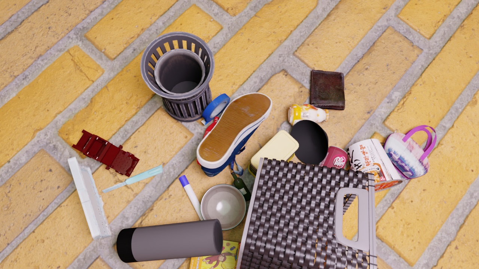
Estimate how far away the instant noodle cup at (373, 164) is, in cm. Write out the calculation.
Edge pixels: (357, 142), (387, 188)
Real size ≈ 14.7 cm
Size in the image = √((387 − 357)² + (188 − 142)²) = 55 px
Focal length ≈ 340 px
Depth = focal length × real size ÷ size in the image = 340 × 14.7 ÷ 55 = 90.9 cm
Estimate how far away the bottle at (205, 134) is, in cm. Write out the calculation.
Edge pixels: (216, 116), (197, 163)
Real size ≈ 14.0 cm
Size in the image = √((216 − 197)² + (163 − 116)²) = 51 px
Depth = focal length × real size ÷ size in the image = 340 × 14.0 ÷ 51 = 93.3 cm
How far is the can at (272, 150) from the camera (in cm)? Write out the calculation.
Edge pixels: (253, 176), (293, 137)
Real size ≈ 14.6 cm
Size in the image = √((293 − 253)² + (176 − 137)²) = 56 px
Depth = focal length × real size ÷ size in the image = 340 × 14.6 ÷ 56 = 88.6 cm
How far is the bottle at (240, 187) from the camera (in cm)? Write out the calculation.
Edge pixels: (230, 171), (250, 198)
Real size ≈ 8.7 cm
Size in the image = √((250 − 230)² + (198 − 171)²) = 34 px
Depth = focal length × real size ÷ size in the image = 340 × 8.7 ÷ 34 = 87.0 cm
